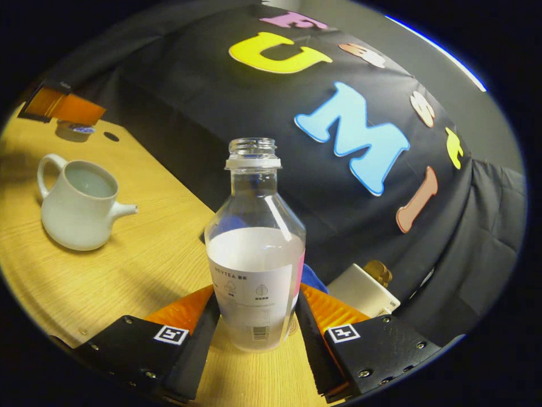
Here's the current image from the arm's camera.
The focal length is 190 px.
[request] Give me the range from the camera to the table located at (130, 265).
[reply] 143 mm
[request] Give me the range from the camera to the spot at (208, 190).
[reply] 472 mm
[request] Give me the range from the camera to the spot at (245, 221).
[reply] 93 mm
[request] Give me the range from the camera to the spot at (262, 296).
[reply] 89 mm
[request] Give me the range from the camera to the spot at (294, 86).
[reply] 445 mm
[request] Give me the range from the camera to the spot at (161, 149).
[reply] 443 mm
